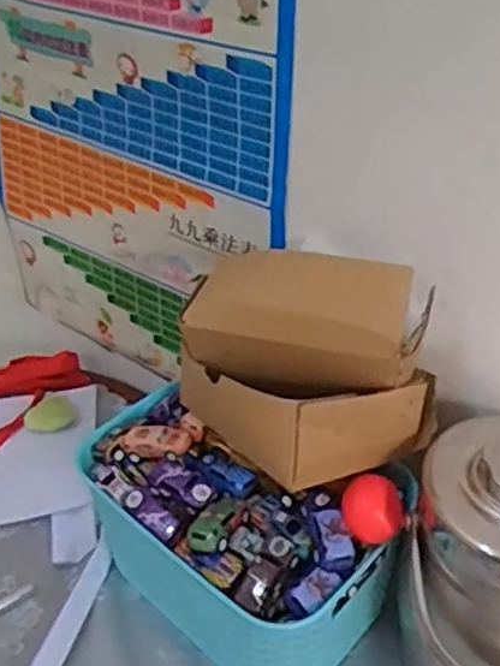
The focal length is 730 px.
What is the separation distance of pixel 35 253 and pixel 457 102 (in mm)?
600

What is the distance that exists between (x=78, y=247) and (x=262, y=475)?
1.394 ft

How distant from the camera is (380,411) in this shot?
568 mm

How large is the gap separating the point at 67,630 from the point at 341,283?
409 mm

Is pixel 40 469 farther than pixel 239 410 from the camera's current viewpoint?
Yes

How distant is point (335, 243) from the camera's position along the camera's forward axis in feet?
2.207

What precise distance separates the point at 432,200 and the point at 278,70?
0.184m

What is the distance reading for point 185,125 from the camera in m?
0.708

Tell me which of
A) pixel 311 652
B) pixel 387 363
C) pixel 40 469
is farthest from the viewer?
pixel 40 469

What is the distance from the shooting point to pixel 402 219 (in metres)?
0.664

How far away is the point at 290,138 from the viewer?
634 mm

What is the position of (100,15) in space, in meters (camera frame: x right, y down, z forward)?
(-0.153, -0.323, 0.711)

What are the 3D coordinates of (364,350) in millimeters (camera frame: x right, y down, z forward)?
(86, 12, 546)

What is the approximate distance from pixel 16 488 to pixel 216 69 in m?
0.501

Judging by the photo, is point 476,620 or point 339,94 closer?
point 476,620

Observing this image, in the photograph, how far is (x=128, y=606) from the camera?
2.352 feet

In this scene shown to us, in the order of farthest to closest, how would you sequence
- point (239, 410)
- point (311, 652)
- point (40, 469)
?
point (40, 469) → point (239, 410) → point (311, 652)

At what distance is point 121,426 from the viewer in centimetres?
71.5

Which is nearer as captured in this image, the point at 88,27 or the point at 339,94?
the point at 339,94

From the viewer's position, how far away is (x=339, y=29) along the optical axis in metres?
0.586

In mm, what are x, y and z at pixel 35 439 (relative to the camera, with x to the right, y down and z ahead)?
(-255, 125, 885)

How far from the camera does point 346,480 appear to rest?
59.0 cm

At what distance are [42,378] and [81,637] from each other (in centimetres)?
37.3
